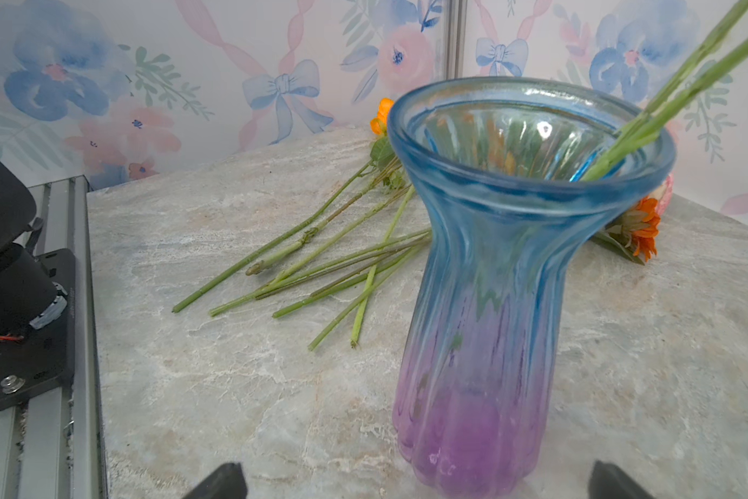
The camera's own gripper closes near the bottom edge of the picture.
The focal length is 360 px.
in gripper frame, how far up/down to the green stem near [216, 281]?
down 9.7 cm
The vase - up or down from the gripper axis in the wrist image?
up
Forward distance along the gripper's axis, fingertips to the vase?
10.6 cm
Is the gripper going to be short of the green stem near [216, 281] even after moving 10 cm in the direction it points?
yep
